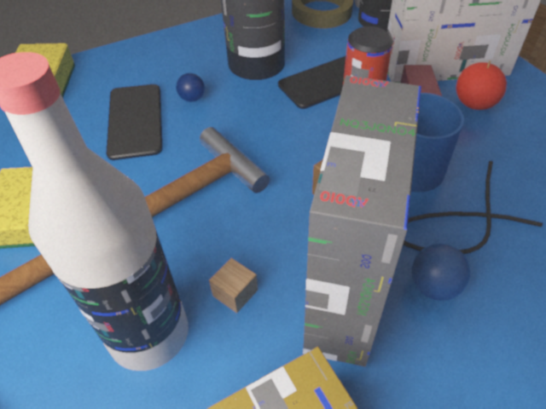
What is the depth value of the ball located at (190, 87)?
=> Estimated at 68.3 centimeters.
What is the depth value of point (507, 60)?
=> Estimated at 71.7 centimeters.
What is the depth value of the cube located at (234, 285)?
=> Estimated at 48.3 centimeters.
